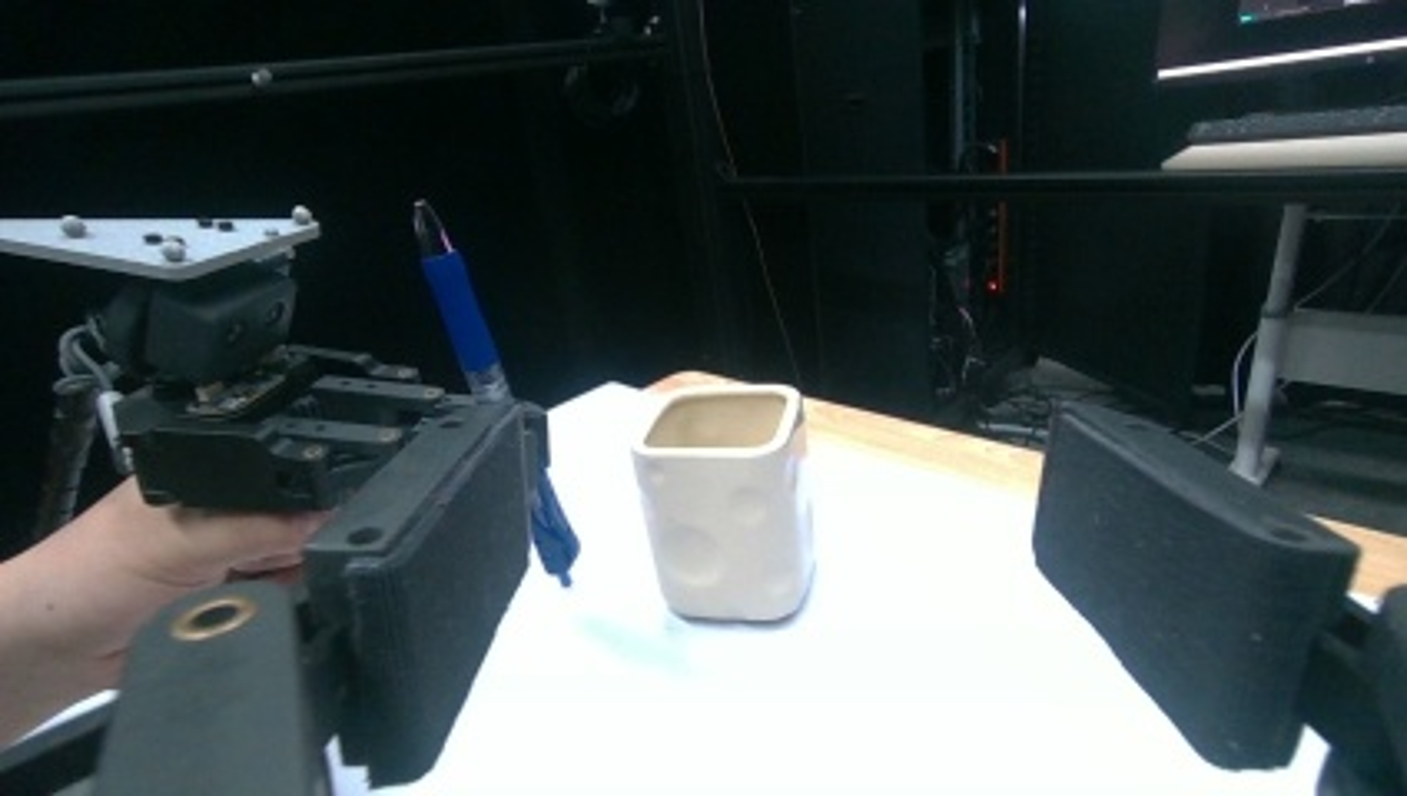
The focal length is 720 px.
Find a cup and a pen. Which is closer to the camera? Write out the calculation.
Cup: at (728, 499), depth ≈ 34.9 cm
Pen: at (466, 330), depth ≈ 23.0 cm
Compare the depths: 23.0 < 34.9
Closer to the camera: pen
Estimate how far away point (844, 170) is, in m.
1.491
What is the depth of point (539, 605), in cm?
42.6
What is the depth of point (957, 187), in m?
1.154
